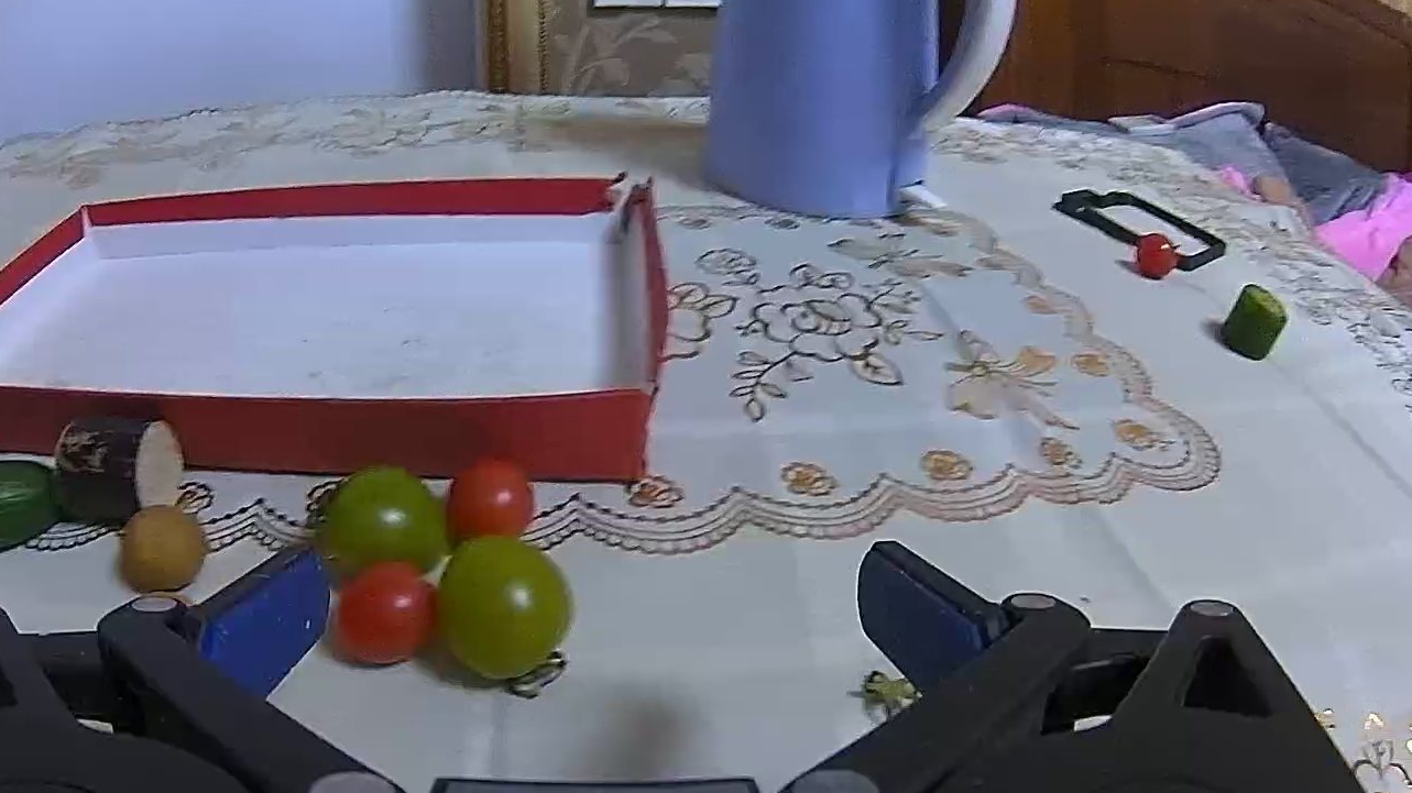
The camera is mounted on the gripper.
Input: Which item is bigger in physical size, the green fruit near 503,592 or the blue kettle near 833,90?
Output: blue kettle
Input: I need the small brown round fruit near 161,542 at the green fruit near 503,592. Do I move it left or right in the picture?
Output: right
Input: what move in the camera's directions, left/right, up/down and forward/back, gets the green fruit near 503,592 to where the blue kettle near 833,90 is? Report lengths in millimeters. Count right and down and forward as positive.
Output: (+157, -208, +251)
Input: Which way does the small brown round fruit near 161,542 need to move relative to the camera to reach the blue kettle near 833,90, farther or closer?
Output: farther
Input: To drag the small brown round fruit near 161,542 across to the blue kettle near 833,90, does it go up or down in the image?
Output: up
